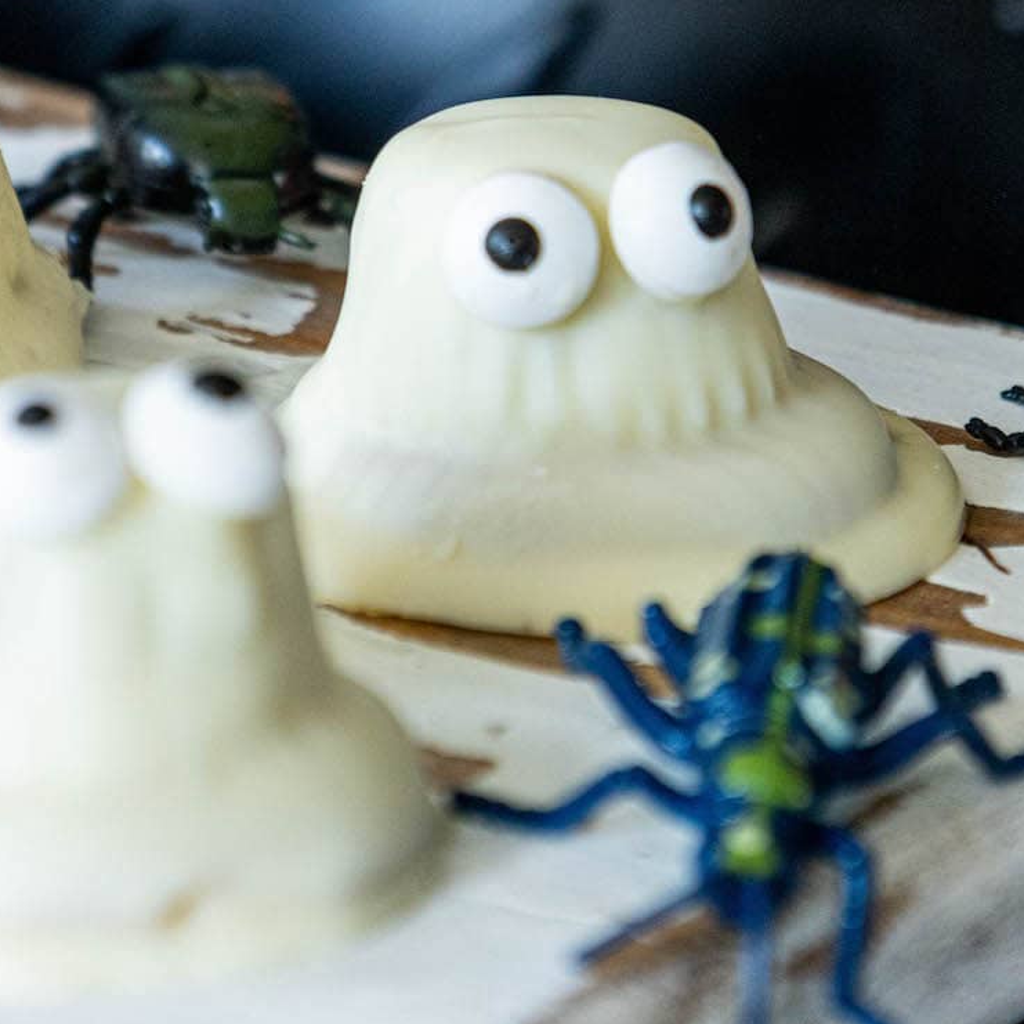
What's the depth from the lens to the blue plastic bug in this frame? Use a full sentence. The blue plastic bug lies at roughly 30.6cm from the camera.
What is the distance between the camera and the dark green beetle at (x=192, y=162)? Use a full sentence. The estimated depth of the dark green beetle at (x=192, y=162) from the camera is 39.2cm.
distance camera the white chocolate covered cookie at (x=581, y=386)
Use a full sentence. By my estimate, the white chocolate covered cookie at (x=581, y=386) is 33.9cm from the camera.
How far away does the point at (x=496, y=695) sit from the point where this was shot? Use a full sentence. In this image, the depth of the point at (x=496, y=695) is roughly 33.1cm.
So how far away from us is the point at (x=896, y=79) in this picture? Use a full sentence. From the viewpoint of this photo, the point at (x=896, y=79) is 47.9cm away.
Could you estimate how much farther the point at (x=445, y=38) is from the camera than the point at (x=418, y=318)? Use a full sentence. Relative to the camera, the point at (x=445, y=38) is deeper than the point at (x=418, y=318) by 13.7cm.
